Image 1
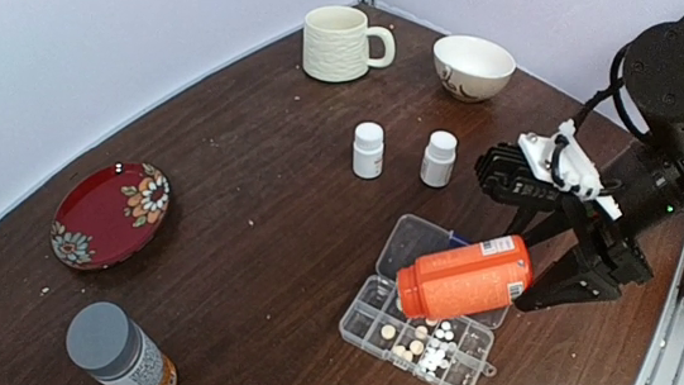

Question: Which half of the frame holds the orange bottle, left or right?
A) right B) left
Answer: A

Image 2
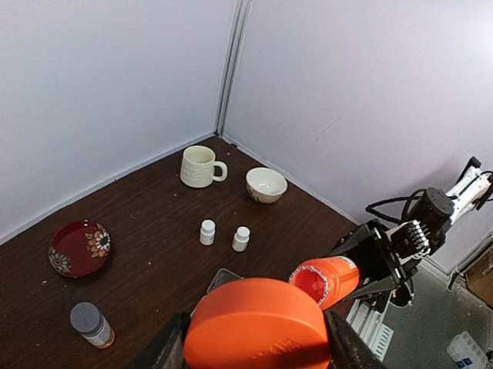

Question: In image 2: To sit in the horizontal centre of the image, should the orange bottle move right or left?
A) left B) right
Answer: A

